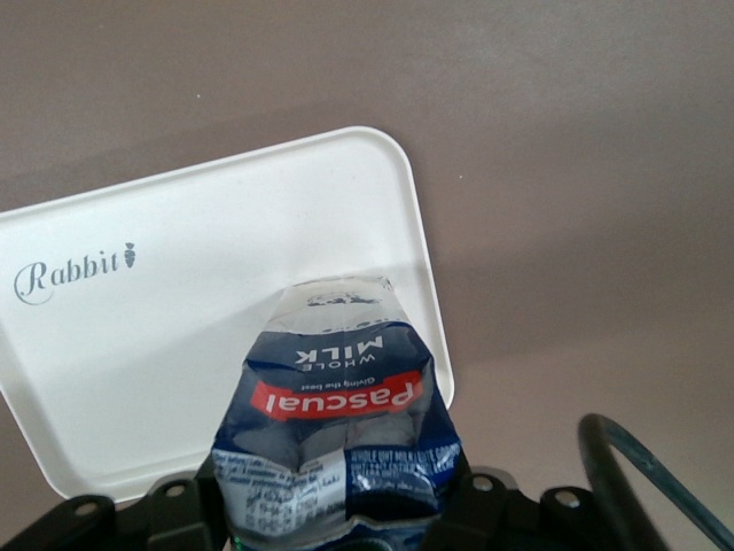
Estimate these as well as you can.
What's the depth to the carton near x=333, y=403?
5.2 in

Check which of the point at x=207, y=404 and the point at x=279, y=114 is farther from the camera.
The point at x=207, y=404

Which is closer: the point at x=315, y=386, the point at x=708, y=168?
The point at x=315, y=386

